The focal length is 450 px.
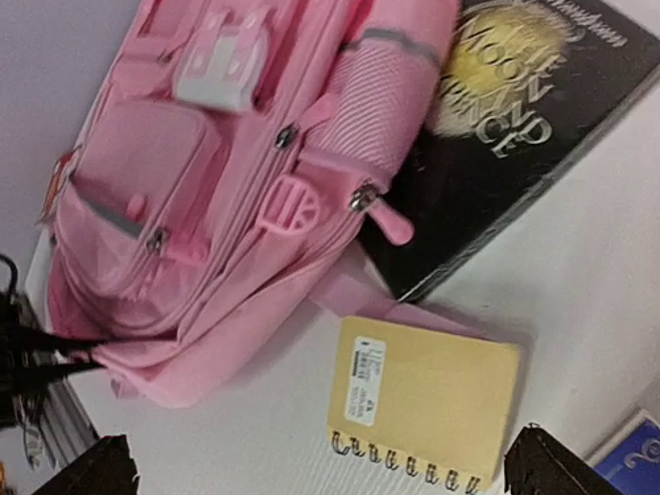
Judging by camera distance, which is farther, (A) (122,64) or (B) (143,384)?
(A) (122,64)

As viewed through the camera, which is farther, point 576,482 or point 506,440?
point 506,440

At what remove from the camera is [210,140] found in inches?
10.76

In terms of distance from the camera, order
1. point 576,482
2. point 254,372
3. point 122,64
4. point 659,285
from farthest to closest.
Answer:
point 122,64
point 254,372
point 659,285
point 576,482

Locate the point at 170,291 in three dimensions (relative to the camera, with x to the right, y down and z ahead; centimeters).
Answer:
(-10.1, 2.8, 27.5)

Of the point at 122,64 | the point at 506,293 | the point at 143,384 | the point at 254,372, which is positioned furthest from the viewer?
the point at 122,64

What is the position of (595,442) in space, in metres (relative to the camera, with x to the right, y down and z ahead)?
(0.132, 0.098, 0.185)

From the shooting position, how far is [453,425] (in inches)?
8.59

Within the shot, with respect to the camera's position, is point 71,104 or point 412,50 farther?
point 71,104

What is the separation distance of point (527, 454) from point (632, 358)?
0.147m

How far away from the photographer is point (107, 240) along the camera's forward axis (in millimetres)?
307

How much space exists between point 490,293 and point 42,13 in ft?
2.573

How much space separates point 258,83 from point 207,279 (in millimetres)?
123

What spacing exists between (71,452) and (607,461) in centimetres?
56.0

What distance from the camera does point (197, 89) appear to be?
1.000 ft

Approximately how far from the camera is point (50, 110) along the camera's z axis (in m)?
0.660

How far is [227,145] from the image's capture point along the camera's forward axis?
27.7 centimetres

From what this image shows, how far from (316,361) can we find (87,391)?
0.353 meters

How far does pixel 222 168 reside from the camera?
0.274 metres

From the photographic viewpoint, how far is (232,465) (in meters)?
0.318

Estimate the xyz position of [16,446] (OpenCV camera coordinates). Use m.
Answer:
(-0.521, 0.337, 0.583)

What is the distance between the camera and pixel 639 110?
206 mm

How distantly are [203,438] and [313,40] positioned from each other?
0.312 metres
